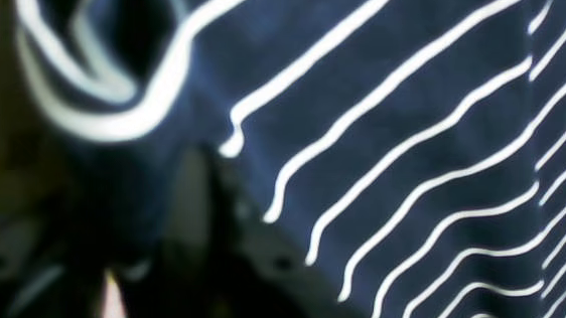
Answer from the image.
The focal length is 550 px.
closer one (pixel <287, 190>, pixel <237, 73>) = pixel <237, 73>
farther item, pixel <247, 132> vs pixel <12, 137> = pixel <247, 132>
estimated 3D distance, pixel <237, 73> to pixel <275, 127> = 2 cm
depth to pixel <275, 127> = 14 cm
